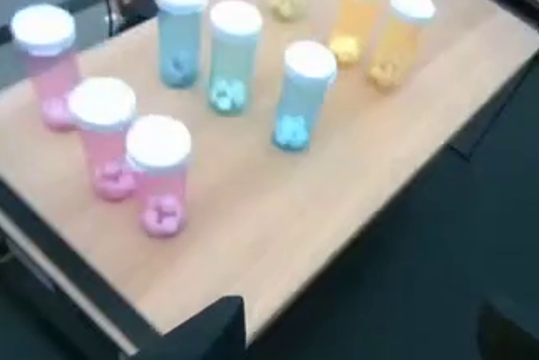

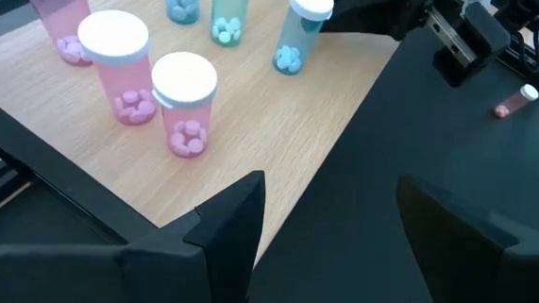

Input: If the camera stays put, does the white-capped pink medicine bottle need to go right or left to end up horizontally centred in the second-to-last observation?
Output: right
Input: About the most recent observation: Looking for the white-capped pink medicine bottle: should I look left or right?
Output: left
